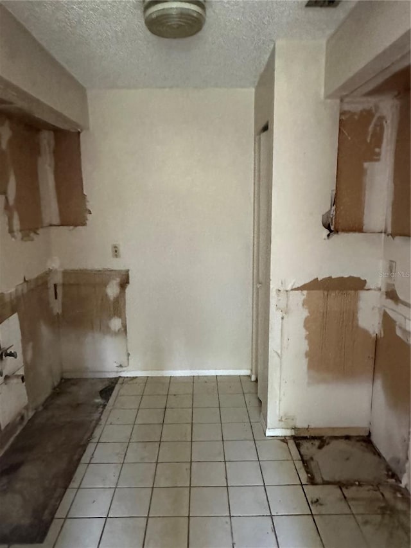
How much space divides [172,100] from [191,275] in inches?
54.9

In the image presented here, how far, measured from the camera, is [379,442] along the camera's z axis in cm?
238

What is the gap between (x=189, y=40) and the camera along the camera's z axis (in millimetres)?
2092

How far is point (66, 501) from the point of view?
2.02 meters

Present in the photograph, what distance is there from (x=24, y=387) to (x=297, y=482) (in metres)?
1.88

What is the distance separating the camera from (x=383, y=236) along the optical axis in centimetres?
233

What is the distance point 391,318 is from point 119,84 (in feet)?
8.12

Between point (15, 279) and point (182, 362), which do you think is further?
point (182, 362)

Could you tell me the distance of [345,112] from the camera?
2205mm

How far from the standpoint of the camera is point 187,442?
2482mm

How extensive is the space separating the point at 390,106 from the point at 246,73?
3.26 ft

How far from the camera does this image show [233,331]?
10.9 feet

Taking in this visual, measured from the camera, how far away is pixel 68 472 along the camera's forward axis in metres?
2.24

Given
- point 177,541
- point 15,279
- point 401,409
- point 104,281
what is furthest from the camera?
point 104,281

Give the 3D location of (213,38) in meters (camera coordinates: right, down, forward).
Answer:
(0.04, -1.27, 2.07)

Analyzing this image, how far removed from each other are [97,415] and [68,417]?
21cm

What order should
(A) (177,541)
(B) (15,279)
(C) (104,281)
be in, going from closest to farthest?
(A) (177,541) < (B) (15,279) < (C) (104,281)

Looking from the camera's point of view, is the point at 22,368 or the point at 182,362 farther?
the point at 182,362

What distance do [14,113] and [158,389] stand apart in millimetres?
2244

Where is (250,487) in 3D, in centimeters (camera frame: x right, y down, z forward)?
(24, 117, 210)

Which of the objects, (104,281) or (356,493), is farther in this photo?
(104,281)

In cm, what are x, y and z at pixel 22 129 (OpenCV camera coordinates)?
(-130, -103, 273)

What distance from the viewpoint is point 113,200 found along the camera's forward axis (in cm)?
310
